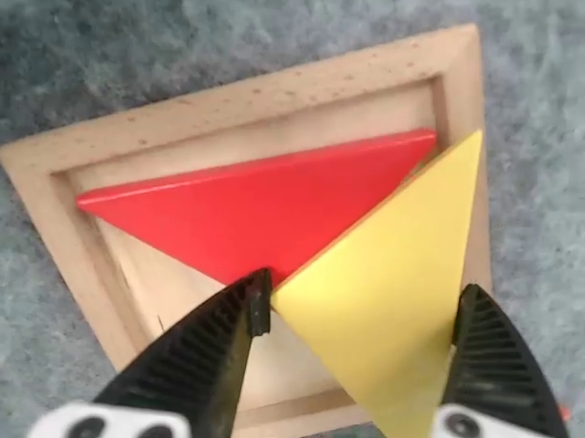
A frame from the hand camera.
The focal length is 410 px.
In this image, the depth of pixel column 44, row 244 is roughly 13 cm.
From the camera's viewpoint, the farther of pixel column 512, row 255 and pixel column 578, row 31 is pixel column 512, row 255.
In camera coordinates, pixel column 450, row 94 has a depth of 11 cm.
In camera coordinates, pixel column 435, row 308 has a depth of 12 cm.
In this image, the depth of pixel column 344, row 122 is roughly 11 cm.
Pixel column 573, row 327 appears at a camera distance of 15 cm.
From pixel column 435, row 308 to pixel column 512, row 255 it is 4 cm.
